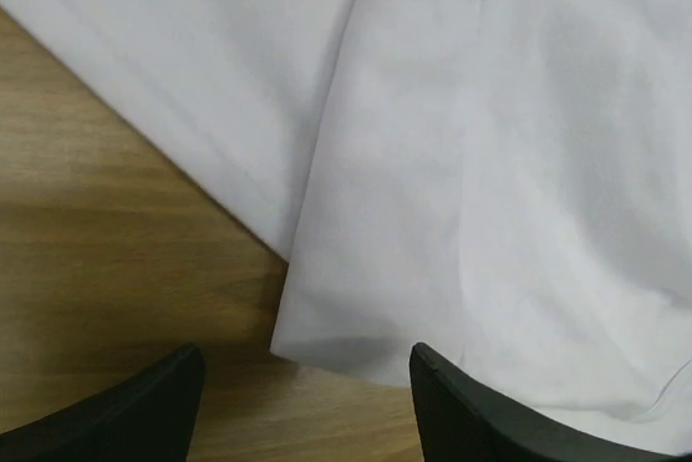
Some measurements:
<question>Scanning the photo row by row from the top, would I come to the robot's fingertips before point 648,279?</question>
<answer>no</answer>
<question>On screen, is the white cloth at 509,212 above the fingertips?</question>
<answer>yes</answer>
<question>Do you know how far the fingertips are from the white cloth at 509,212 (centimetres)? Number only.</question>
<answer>10.6</answer>
